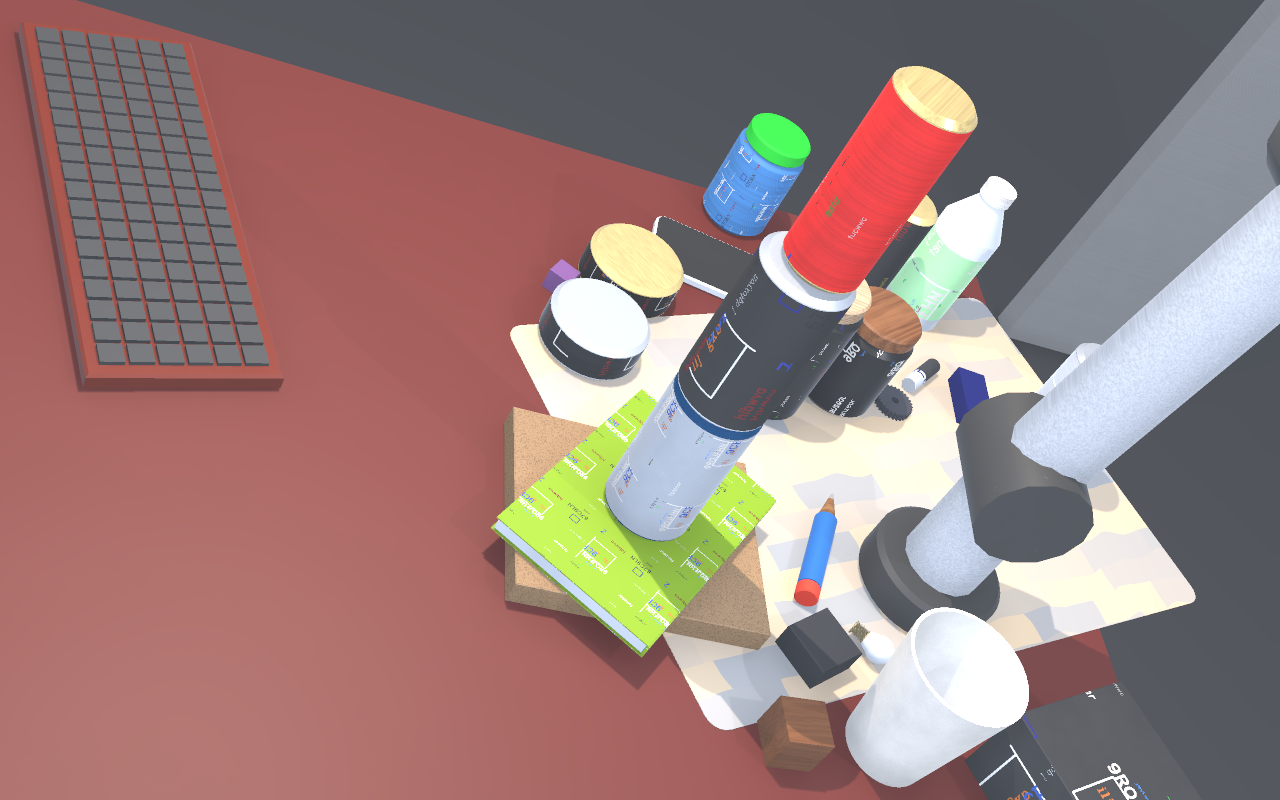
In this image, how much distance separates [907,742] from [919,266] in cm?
52.5

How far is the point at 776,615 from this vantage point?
1.074m

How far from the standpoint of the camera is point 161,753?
811mm

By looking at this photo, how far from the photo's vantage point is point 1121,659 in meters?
2.354

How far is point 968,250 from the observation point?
132.1 centimetres

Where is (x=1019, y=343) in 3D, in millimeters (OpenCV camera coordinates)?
(731, -109, 2840)

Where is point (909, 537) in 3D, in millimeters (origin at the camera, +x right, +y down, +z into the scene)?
(207, 105, 1131)

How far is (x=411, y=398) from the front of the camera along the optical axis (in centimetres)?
106.3

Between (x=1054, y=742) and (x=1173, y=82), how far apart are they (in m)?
3.430

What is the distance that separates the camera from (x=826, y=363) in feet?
3.833

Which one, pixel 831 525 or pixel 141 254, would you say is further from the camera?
pixel 831 525

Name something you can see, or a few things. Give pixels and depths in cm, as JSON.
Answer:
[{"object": "bottle", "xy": [953, 251], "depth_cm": 132.7}, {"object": "can", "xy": [594, 329], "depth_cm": 114.2}]

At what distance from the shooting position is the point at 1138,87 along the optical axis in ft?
12.828

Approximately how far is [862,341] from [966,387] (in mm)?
178

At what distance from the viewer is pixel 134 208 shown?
41.24 inches

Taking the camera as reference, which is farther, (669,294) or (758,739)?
(669,294)

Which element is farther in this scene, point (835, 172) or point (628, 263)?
point (628, 263)

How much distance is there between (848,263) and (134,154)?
0.554 m
